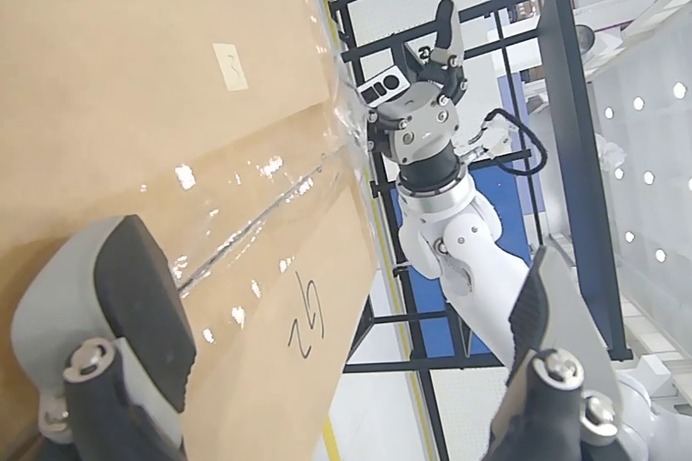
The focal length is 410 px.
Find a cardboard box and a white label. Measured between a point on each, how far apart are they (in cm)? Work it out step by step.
Cardboard box: pixel (28, 66), depth ≈ 9.7 cm
White label: pixel (226, 53), depth ≈ 17.7 cm
Difference in the image plane ≈ 4.7 cm
Depth difference = 17.7 − 9.7 = 8.0 cm
Total distance = √(difference in the image plane² + depth difference²) = √(4.7² + 8.0²) = 9.3 cm
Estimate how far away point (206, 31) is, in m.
0.168
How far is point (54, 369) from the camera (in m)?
0.078
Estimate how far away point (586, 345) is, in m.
0.092
